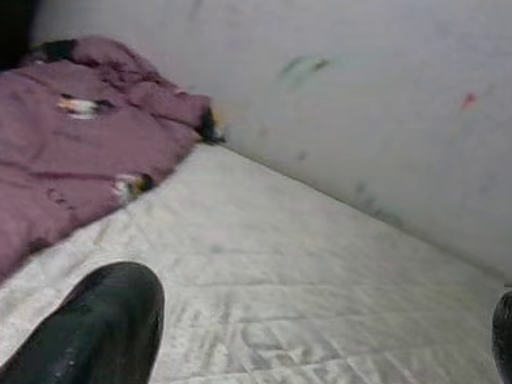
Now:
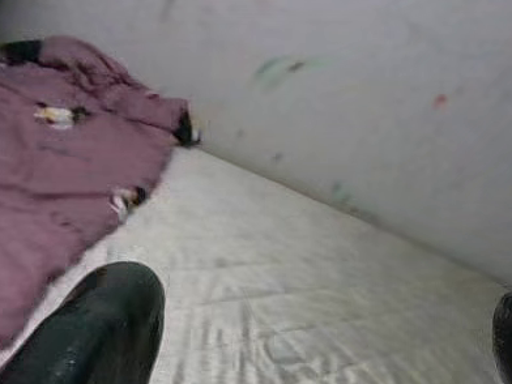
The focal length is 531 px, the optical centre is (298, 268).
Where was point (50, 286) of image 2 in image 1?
[31, 256]
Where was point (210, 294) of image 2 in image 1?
[198, 277]
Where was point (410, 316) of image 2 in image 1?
[417, 318]
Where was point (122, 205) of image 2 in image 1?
[125, 189]
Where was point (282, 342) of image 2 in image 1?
[264, 329]
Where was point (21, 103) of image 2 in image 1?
[46, 94]
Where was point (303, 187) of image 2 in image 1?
[326, 187]
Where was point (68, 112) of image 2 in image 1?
[91, 104]
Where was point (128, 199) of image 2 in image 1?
[133, 184]
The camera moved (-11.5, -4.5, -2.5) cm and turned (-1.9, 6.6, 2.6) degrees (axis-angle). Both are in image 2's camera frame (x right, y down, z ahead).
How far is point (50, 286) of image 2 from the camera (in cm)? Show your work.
Same point in image 1: (31, 256)
Lens distortion: small
Corrected for the turn = (31, 256) rotated by (1.9, -6.6, -2.6) degrees = (-52, 251)
Disparity in x = -52 - 50 = -102 px
Pixels from centre = -52 - 298 = -350 px
Depth = (focal length * move right - pixels from centre * move ahead) / disparity = (531 * (-11.5) - (-350) * (-2.5)) / (-102) = (-6106.5 - 875) / (-102) = -6981.5 / (-102) = 68.4 cm
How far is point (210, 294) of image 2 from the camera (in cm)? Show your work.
Same point in image 1: (198, 277)
Lens distortion: small
Corrected for the turn = (198, 277) rotated by (1.9, -6.6, -2.6) degrees = (133, 265)
Disparity in x = 133 - 210 = -77 px
Pixels from centre = 133 - 298 = -165 px
Depth = (focal length * move right - pixels from centre * move ahead) / disparity = (531 * (-11.5) - (-165) * (-2.5)) / (-77) = (-6106.5 - 412.5) / (-77) = -6519 / (-77) = 84.7 cm
